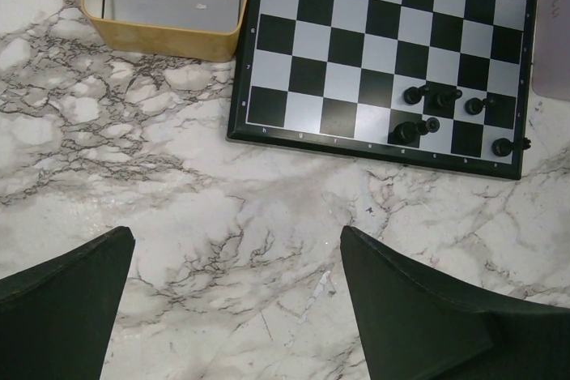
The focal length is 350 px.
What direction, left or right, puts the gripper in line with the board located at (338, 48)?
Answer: right
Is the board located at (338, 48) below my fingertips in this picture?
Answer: no
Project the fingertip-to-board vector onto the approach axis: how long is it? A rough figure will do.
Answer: 8 inches
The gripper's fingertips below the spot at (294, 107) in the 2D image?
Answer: yes
